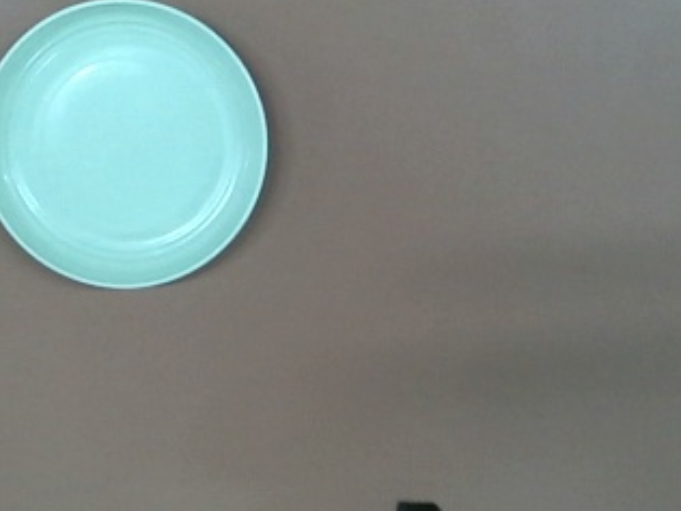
What's the depth to the point at (x=404, y=259)? Answer in cm. 62.0
How far from the camera would you say the point at (x=475, y=378) is? Answer in cm. 64.7
Looking at this photo, what's the depth of the point at (x=574, y=48)? Answer in cm. 60.4
Of the point at (x=35, y=65) and the point at (x=393, y=378), which one is farther from the camera? point at (x=393, y=378)
